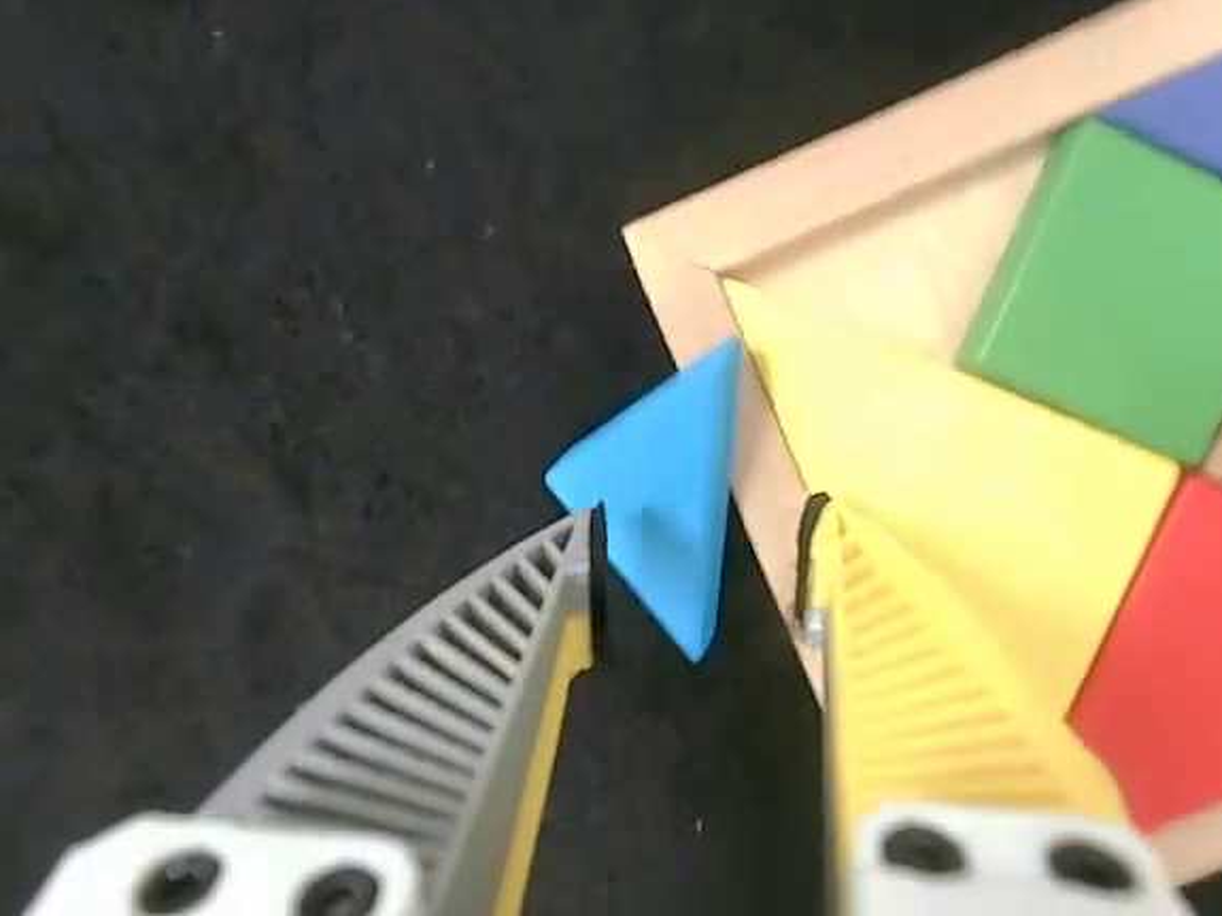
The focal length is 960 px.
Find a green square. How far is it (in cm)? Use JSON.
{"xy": [1146, 273], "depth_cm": 13.1}
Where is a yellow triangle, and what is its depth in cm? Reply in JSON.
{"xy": [1038, 511], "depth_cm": 13.9}
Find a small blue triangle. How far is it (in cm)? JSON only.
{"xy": [659, 464], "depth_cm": 13.1}
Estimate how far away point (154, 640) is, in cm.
13.9
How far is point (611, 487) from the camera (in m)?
0.132
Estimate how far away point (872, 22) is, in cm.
13.1
